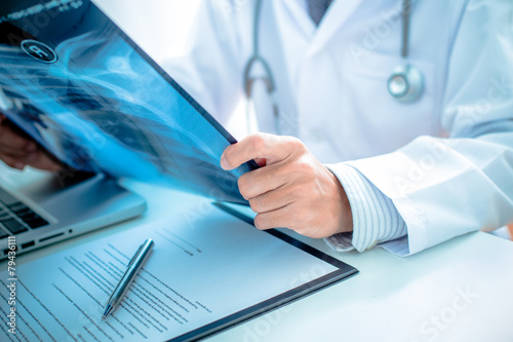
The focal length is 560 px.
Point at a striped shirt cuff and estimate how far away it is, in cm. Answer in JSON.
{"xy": [365, 213], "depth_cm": 57.3}
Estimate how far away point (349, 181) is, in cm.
59.3
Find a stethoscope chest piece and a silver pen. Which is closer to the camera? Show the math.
Stethoscope chest piece: at (405, 83), depth ≈ 80.4 cm
Silver pen: at (128, 276), depth ≈ 53.9 cm
Depths: 53.9 < 80.4
Closer to the camera: silver pen
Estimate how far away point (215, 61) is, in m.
1.052
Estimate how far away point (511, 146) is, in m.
0.653
